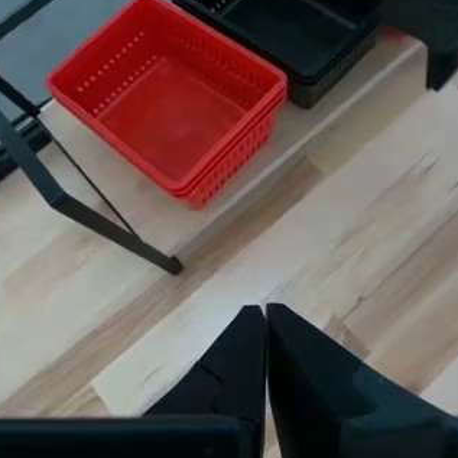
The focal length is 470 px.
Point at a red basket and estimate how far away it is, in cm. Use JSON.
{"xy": [171, 90], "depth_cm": 41.4}
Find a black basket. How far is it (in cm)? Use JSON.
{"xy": [302, 20], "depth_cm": 41.1}
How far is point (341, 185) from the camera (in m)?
0.41
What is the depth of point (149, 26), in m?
0.40
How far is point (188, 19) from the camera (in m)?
0.36
